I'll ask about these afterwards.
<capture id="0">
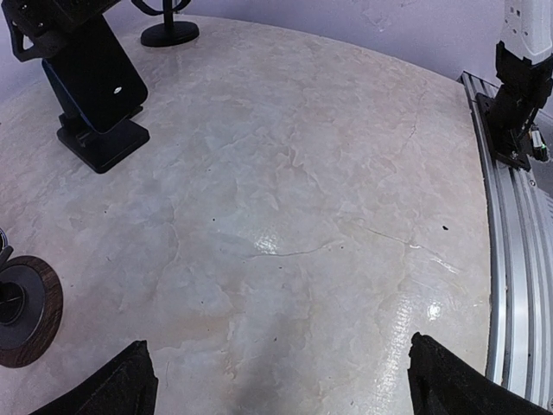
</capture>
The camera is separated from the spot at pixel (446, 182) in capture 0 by 29 cm.
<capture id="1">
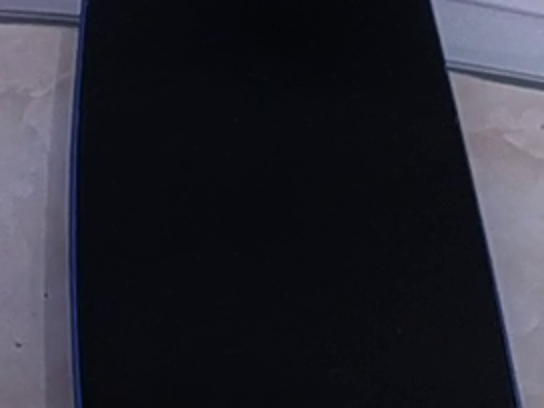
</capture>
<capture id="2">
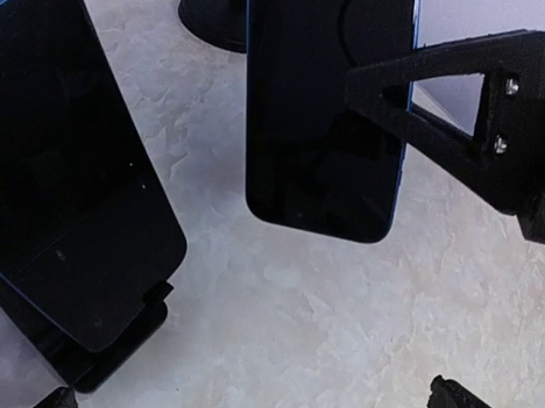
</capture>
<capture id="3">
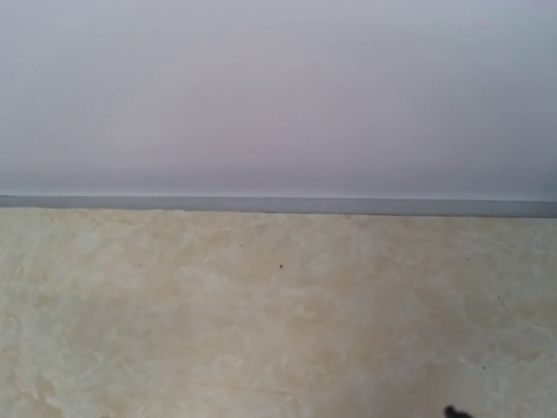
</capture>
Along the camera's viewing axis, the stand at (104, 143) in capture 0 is 28 cm out.
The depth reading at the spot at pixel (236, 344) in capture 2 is 23 cm.
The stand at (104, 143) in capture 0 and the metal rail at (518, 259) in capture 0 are 44 cm apart.
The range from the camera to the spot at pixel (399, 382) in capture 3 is 30 cm.
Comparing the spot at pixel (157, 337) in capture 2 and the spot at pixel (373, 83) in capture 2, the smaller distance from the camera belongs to the spot at pixel (373, 83) in capture 2.
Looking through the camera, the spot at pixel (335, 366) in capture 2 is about 24 cm away.
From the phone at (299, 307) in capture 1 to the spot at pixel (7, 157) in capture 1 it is 6 cm.
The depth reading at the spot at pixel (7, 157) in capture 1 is 13 cm.
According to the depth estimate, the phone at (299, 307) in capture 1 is 11 cm from the camera.
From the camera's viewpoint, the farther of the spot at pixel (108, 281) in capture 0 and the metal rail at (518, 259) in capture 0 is the metal rail at (518, 259) in capture 0.
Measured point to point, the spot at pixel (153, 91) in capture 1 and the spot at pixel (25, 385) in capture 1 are 6 cm apart.
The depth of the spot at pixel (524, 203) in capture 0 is 28 cm.
